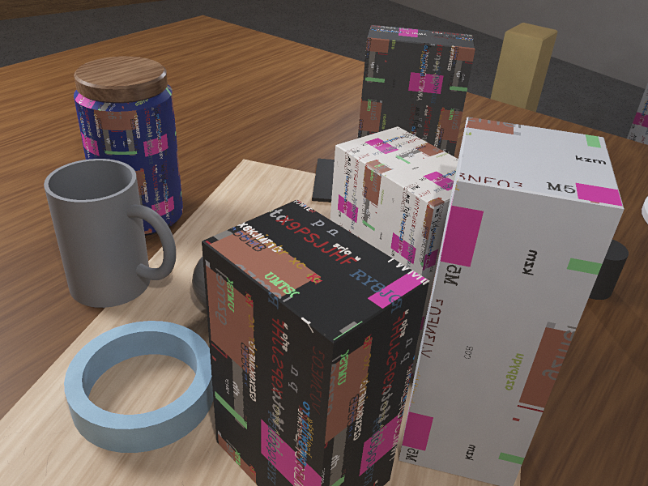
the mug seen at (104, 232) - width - 86 mm
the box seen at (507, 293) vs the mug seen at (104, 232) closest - the box
